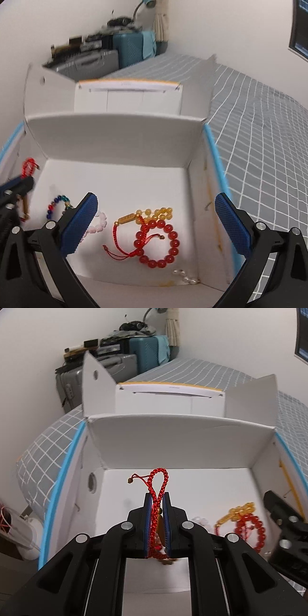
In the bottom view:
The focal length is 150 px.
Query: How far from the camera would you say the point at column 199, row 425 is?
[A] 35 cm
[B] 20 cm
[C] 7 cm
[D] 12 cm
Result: [B]
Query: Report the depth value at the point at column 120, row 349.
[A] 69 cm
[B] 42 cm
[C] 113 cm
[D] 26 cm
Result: [A]
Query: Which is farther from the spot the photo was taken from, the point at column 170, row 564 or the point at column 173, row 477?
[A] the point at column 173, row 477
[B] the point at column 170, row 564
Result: [A]
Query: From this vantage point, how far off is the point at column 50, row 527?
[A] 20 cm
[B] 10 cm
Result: [B]
